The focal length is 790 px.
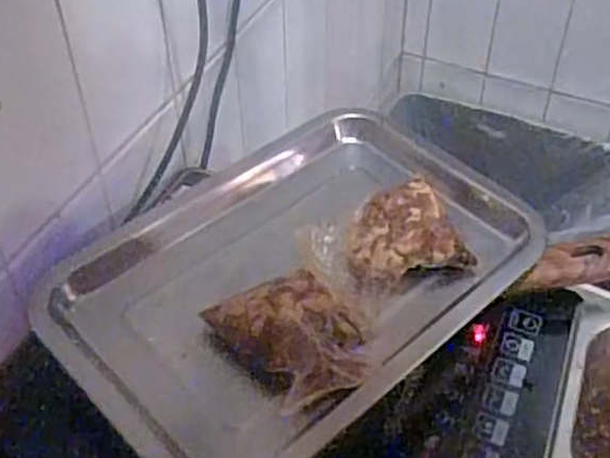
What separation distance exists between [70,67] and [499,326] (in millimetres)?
343

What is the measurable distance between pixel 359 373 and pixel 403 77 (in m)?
0.799

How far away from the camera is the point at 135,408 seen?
0.456m

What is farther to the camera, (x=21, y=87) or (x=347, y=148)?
(x=347, y=148)

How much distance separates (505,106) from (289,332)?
2.620 ft

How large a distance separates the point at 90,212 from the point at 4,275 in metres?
0.084

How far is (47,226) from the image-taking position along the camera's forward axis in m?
0.541

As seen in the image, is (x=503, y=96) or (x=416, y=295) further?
(x=503, y=96)

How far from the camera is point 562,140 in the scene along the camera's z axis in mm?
1128

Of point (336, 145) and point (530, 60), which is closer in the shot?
point (336, 145)

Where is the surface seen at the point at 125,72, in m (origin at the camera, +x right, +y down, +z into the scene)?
(-0.130, -0.115, 0.576)

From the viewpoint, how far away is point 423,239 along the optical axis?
52.2cm

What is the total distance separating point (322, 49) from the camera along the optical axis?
3.524 ft

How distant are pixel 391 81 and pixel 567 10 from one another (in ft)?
0.889

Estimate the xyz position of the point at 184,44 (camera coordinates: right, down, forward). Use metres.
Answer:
(-0.095, -0.146, 0.624)

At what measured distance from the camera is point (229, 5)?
680 mm

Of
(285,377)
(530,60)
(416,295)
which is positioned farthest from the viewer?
(530,60)

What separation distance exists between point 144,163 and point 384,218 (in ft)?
0.693

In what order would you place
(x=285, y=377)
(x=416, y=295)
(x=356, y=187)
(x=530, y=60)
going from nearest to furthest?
(x=285, y=377) → (x=416, y=295) → (x=356, y=187) → (x=530, y=60)

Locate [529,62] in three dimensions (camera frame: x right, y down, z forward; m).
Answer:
(0.321, -0.238, 1.106)

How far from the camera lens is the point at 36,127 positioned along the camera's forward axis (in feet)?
1.660

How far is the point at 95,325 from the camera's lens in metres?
0.503

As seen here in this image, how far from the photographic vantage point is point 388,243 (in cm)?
52.0
